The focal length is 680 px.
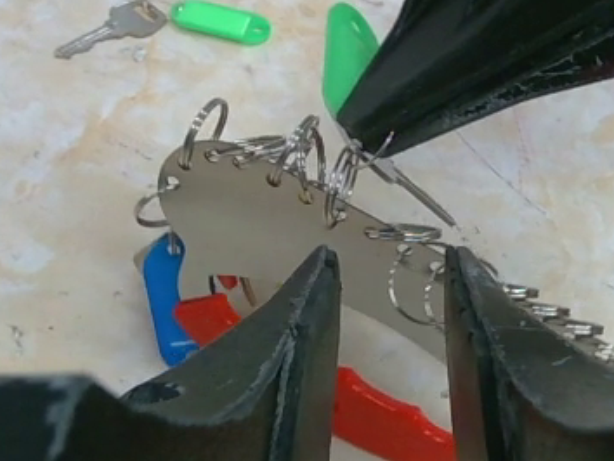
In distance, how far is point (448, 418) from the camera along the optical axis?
0.796 feet

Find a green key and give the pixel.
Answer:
(342, 59)

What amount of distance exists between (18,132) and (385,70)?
0.626 feet

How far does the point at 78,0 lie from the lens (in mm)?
331

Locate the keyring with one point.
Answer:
[252, 214]

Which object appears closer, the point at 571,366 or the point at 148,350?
the point at 571,366

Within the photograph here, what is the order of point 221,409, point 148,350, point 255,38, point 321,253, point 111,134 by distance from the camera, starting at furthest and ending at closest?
1. point 255,38
2. point 111,134
3. point 148,350
4. point 321,253
5. point 221,409

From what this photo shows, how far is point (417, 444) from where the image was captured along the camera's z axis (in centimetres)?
22.1

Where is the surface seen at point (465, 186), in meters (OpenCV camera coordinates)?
(0.071, -0.020, 0.297)

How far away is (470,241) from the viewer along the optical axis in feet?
0.926

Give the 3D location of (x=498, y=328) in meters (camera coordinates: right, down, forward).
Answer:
(0.027, 0.014, 0.095)

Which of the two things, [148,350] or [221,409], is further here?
[148,350]

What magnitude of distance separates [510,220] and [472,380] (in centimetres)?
21.1

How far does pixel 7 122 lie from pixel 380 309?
0.615 feet

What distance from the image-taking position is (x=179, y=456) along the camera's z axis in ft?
0.163

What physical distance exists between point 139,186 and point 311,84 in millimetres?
94

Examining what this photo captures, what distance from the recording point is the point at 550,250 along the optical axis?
28.4cm

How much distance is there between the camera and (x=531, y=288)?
0.268m

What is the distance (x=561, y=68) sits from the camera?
0.130 metres
